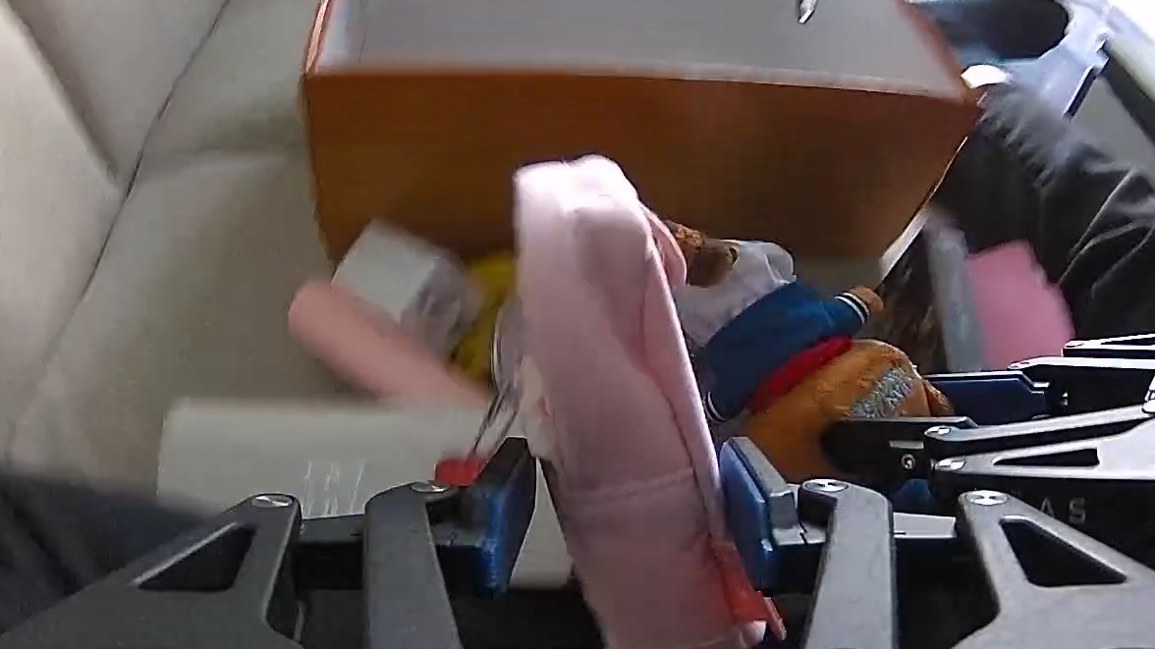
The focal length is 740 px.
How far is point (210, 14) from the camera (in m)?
0.462
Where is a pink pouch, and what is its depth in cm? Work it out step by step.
Position in the image: (632, 465)
Edge pixels: (546, 430), (697, 392)
Apparent size = √((697 - 546)² + (430 - 392)²) = 156 px
Actual size ≈ 2.6 cm
Depth = focal length × actual size / apparent size = 740 × 2.6 / 156 = 12.3 cm
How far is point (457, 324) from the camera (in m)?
0.258
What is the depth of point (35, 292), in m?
0.274
